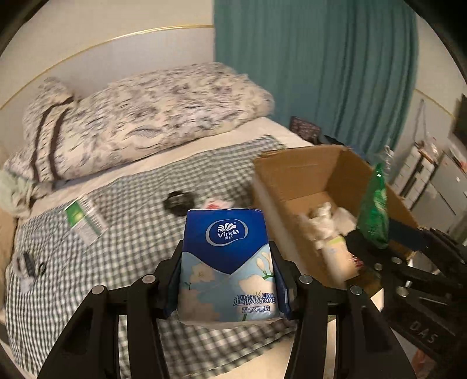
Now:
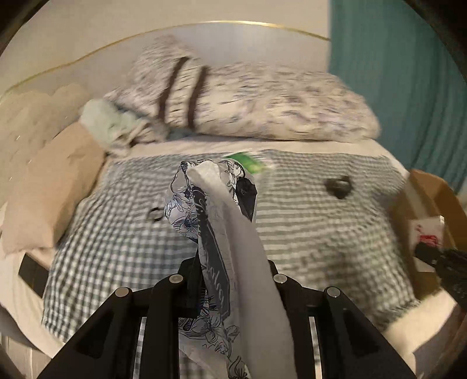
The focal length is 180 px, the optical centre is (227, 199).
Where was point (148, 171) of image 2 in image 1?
[37, 230]
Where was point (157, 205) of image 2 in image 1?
[42, 260]
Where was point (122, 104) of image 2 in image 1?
[14, 172]
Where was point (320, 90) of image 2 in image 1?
[188, 86]
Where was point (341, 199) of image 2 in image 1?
[184, 214]
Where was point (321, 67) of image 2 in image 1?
[207, 55]
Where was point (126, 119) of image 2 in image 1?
[20, 183]
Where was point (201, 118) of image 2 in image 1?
[61, 169]
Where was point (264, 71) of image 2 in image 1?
[122, 90]
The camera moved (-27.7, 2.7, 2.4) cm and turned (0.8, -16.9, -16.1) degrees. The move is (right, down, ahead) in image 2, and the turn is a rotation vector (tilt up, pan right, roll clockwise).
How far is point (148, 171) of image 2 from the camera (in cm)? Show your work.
Same point in image 1: (37, 230)
Lens distortion: too large to triangulate
Estimated depth ≈ 46.4 cm
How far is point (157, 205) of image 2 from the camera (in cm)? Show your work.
Same point in image 1: (42, 260)
Lens distortion: too large to triangulate
Estimated depth ≈ 38.0 cm
